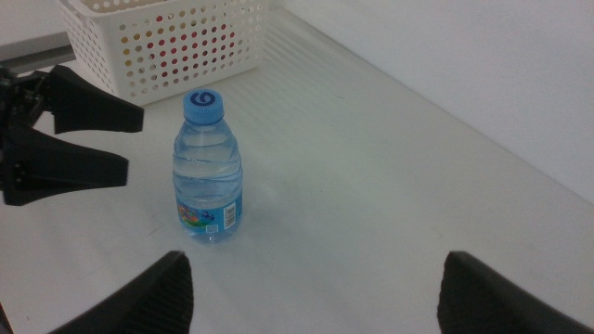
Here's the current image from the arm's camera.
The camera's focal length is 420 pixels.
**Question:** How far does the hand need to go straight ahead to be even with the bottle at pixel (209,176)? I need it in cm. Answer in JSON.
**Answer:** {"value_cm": 23.9}

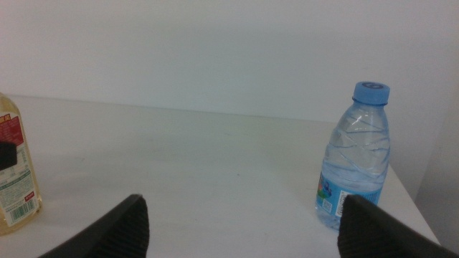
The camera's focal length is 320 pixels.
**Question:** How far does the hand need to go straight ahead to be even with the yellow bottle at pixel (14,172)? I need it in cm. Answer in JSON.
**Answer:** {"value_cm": 19.0}

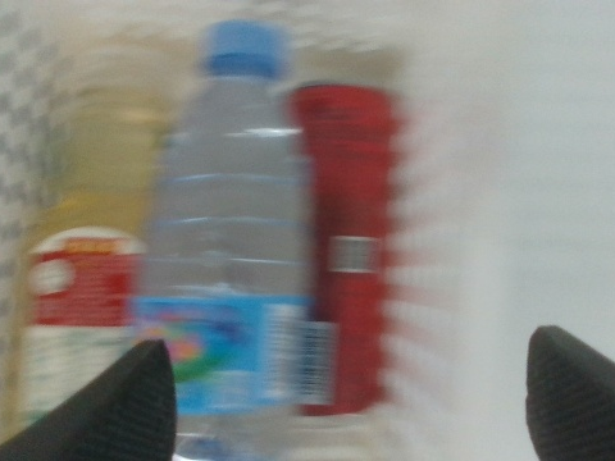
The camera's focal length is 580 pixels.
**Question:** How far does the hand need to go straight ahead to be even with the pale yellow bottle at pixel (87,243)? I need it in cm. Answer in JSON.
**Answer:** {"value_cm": 11.1}

